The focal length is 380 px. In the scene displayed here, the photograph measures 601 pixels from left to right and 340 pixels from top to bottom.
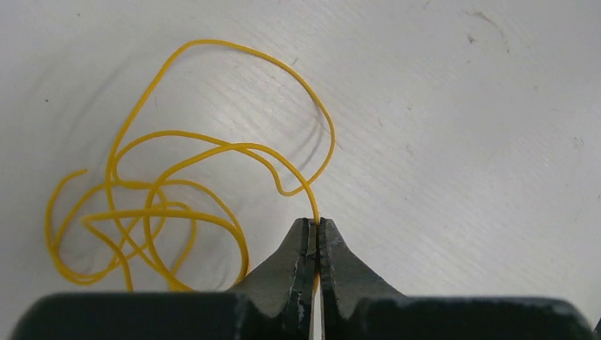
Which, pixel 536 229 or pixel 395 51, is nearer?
pixel 395 51

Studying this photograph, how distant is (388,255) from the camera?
225mm

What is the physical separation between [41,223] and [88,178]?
1.12 inches

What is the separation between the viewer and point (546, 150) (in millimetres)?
250

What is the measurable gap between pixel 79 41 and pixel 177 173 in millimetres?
71

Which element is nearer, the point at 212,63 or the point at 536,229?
the point at 212,63

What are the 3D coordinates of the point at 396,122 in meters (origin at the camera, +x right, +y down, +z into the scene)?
(0.056, -0.028, 0.217)

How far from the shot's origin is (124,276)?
0.187 m

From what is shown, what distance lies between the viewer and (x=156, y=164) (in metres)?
0.186

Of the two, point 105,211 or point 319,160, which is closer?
point 105,211

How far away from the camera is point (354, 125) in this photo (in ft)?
0.691

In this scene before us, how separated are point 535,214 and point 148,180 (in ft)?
0.812

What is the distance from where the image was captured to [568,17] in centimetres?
24.4

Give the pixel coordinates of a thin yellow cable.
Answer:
(209, 43)

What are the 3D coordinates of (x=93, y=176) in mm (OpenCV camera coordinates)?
(-95, 3, 180)

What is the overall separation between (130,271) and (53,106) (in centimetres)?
8.3

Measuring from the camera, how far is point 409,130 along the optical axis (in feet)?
0.722

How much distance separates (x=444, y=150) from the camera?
228 millimetres
